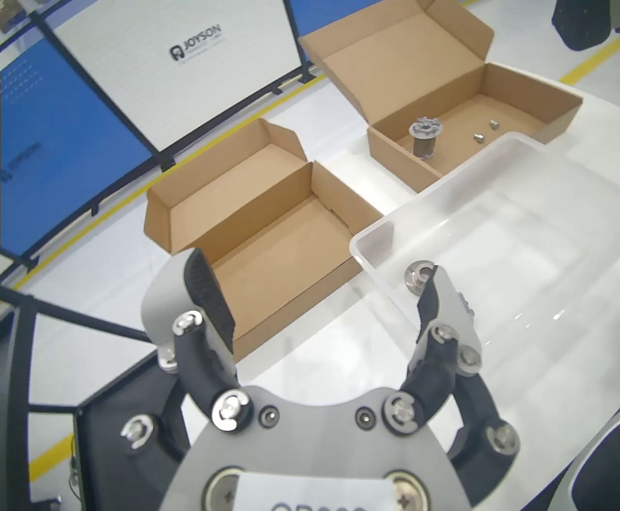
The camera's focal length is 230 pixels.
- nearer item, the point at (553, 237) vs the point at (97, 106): the point at (553, 237)
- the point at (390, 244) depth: 0.33 m
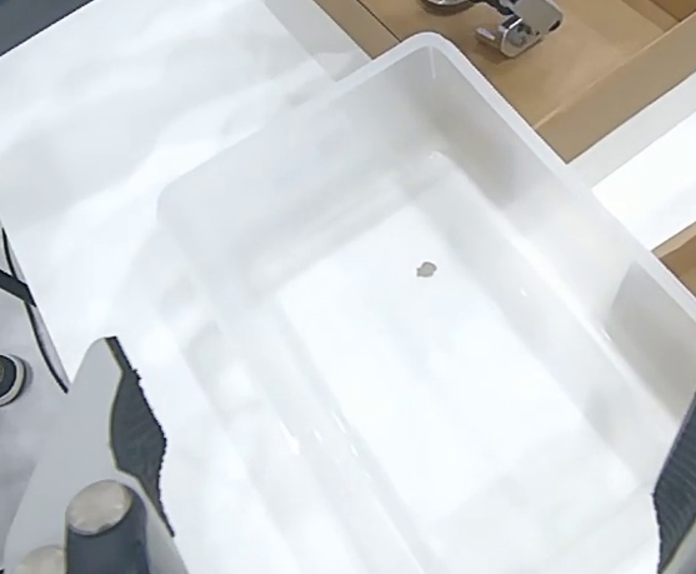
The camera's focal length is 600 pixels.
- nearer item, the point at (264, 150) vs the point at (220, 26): the point at (264, 150)
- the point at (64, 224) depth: 0.48 m
